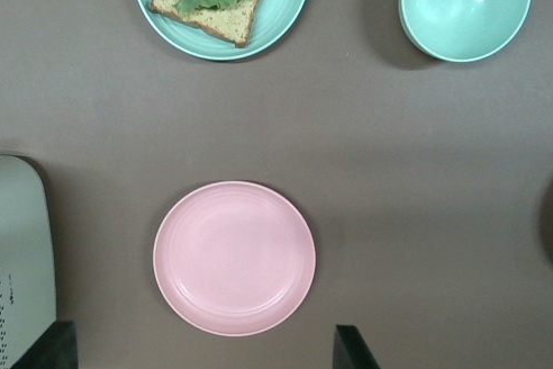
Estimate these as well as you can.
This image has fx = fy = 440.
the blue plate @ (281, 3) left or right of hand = right
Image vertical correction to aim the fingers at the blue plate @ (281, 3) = up
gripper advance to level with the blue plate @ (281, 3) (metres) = 0.354
